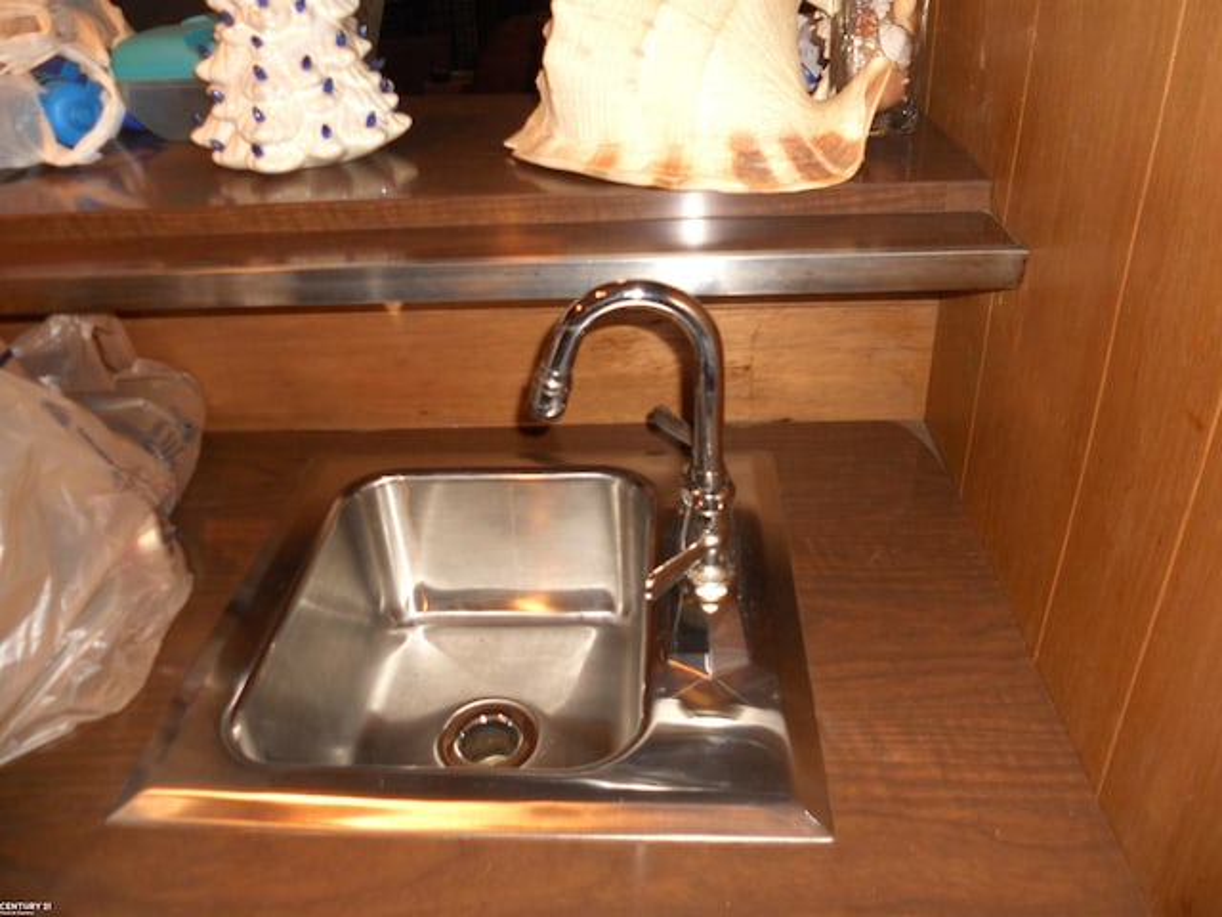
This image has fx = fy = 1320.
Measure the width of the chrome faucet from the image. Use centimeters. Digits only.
13.9
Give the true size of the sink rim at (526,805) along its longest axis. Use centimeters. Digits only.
44.2
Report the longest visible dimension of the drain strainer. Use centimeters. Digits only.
8.2
